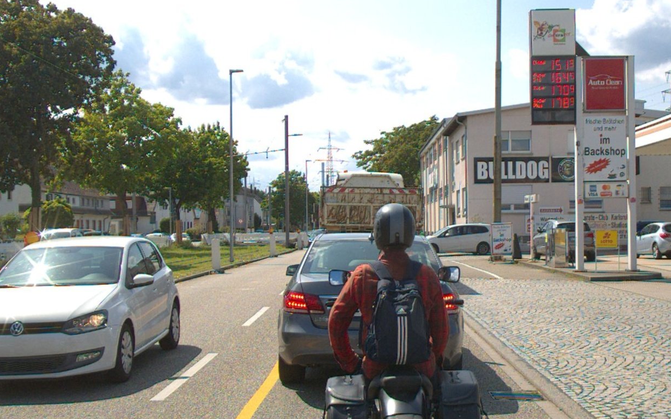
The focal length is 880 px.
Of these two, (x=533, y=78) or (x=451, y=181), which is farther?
(x=451, y=181)

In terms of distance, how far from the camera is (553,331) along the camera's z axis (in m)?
12.5

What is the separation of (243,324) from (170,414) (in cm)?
682

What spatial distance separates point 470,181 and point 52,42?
22877 mm

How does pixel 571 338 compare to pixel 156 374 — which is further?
pixel 571 338

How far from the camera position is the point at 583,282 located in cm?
2191

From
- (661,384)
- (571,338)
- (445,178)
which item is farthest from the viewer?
(445,178)

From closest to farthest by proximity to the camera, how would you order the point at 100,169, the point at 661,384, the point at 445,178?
the point at 661,384 < the point at 100,169 < the point at 445,178

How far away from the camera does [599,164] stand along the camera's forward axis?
25357mm

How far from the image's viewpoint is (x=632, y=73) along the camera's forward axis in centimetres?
2522

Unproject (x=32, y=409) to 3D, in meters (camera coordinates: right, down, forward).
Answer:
(-2.63, 1.66, 7.80)

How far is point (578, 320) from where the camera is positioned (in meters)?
13.7

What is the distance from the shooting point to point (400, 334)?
449 centimetres

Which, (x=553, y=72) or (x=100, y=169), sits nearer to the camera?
(x=553, y=72)

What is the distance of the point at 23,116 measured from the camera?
130 ft

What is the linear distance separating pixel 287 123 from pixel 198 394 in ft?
206

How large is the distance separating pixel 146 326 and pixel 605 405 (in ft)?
16.7

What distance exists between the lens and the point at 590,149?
25.3m

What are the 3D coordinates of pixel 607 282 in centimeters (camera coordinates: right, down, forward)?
(684, 175, 2176)

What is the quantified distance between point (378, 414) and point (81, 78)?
40.3 m

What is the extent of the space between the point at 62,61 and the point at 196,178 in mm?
34262

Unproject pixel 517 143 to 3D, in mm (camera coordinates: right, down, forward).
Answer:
(10349, -3585, 49521)

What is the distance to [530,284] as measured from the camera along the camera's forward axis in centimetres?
2187
